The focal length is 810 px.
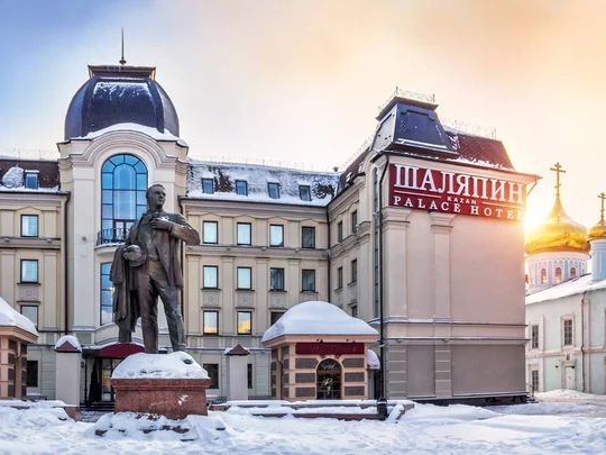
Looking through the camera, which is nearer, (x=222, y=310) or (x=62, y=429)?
(x=62, y=429)

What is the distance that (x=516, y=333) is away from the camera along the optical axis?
36942 mm

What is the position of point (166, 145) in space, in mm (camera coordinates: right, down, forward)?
(-6662, -4003, 39612)

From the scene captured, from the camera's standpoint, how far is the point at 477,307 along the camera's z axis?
1428 inches

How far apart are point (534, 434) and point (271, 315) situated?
93.3 feet

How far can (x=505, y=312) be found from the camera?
121ft

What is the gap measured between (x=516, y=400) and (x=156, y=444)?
88.3 feet

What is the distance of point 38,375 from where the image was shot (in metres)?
38.7

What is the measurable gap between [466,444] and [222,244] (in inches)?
1162

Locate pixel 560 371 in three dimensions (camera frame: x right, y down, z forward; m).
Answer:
(16.50, 9.20, 51.86)

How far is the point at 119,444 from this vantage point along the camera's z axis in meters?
12.7

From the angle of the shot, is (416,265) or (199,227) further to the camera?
(199,227)

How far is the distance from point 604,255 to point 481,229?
1834cm

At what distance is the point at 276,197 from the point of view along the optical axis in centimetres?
4379

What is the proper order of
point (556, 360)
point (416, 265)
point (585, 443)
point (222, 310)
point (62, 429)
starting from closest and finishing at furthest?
point (585, 443)
point (62, 429)
point (416, 265)
point (222, 310)
point (556, 360)

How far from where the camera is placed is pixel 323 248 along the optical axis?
43.3 metres

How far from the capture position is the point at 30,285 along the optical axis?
3960cm

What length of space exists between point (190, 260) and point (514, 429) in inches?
1087

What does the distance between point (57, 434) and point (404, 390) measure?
70.7 ft

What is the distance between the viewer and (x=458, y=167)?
36.4 metres

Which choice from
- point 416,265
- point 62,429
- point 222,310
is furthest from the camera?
point 222,310

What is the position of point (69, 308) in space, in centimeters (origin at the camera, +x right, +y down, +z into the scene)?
(-1133, 391, 3928)

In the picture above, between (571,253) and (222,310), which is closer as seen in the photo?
(222,310)
